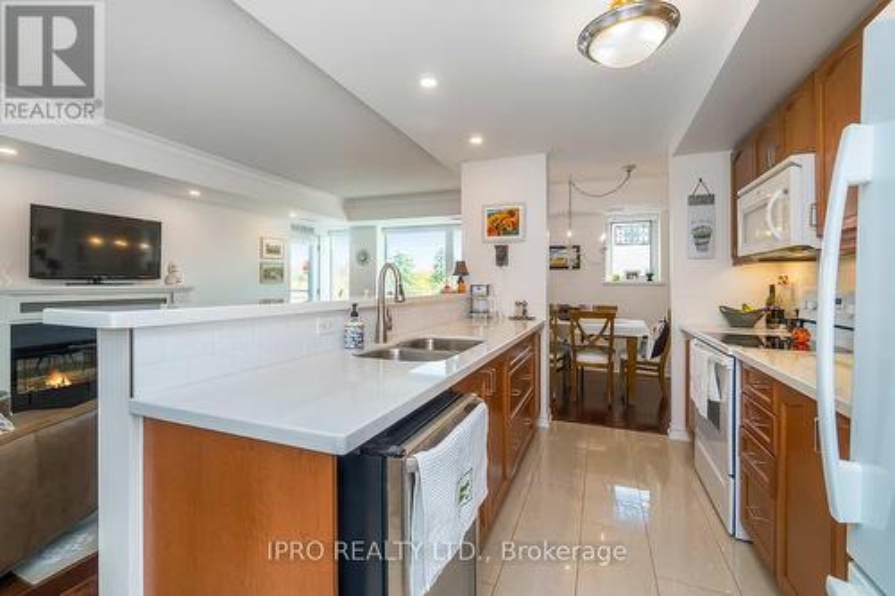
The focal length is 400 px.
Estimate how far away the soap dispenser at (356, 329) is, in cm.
176.0
